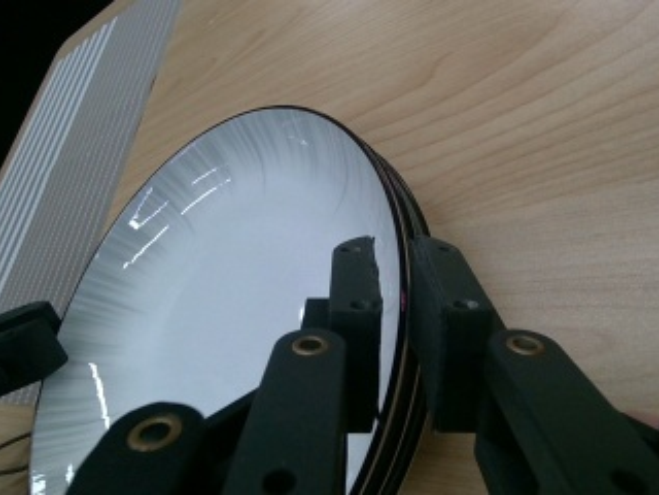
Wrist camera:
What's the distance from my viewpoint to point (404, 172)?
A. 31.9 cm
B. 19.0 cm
B. 19.0 cm
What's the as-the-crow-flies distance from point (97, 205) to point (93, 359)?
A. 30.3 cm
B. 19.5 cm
B. 19.5 cm
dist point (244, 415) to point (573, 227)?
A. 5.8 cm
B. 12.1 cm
B. 12.1 cm
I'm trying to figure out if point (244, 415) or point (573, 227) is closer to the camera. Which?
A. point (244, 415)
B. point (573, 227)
A. point (244, 415)
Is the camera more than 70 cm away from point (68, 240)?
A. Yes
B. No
B. No
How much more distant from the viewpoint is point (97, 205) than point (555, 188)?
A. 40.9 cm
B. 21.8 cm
B. 21.8 cm
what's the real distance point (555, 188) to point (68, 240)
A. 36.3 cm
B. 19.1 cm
A. 36.3 cm
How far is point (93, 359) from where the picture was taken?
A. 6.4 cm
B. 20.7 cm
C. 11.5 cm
B. 20.7 cm
